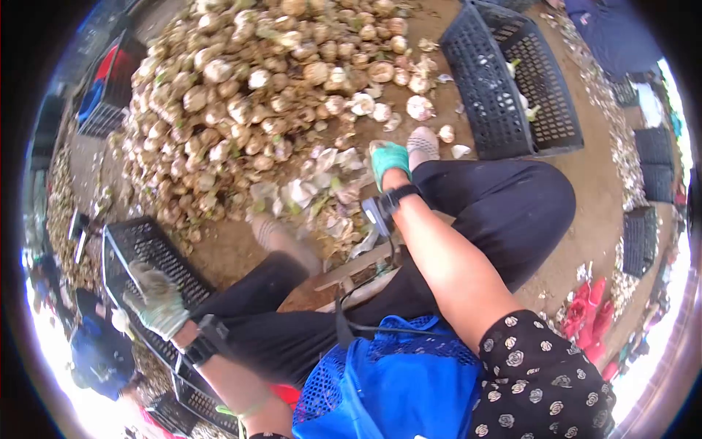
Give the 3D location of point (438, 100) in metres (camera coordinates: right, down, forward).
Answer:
(0.218, -0.346, 0.561)

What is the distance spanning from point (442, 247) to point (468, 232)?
6.8cm

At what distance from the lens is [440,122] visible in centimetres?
57.7

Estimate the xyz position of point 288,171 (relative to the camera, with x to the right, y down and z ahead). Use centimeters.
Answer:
(-19.9, -12.6, 55.8)

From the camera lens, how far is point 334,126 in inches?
21.80

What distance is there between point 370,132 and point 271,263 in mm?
417

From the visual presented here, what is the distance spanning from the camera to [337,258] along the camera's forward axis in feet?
1.91

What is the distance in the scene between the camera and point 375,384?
0.16 m

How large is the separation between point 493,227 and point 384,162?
18.8 centimetres

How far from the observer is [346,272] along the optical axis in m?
0.58

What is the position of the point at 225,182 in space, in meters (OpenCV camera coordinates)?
(-0.365, -0.096, 0.503)

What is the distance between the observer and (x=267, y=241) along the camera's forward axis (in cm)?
54.7

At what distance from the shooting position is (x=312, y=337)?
33.7 centimetres

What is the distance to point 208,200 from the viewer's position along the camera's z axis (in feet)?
1.54

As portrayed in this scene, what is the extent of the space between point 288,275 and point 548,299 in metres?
1.14

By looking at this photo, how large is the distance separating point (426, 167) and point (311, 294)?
0.45 metres

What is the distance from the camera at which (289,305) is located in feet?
2.01
